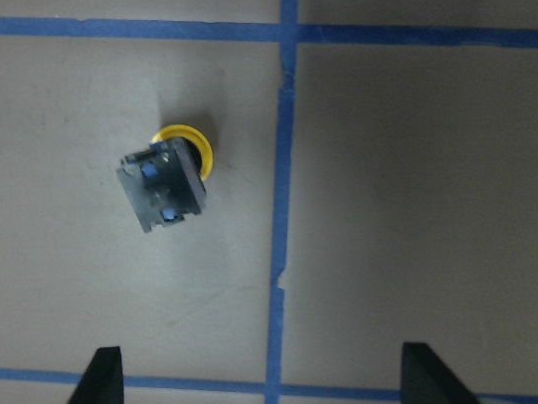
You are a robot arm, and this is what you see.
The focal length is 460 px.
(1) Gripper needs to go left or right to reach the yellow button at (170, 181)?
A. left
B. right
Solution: A. left
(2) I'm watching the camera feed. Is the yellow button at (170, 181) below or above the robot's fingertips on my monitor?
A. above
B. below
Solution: A. above
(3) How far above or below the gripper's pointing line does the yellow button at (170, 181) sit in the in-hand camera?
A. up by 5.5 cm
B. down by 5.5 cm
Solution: A. up by 5.5 cm
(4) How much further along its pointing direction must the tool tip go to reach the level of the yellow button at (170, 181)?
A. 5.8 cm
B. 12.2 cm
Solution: A. 5.8 cm
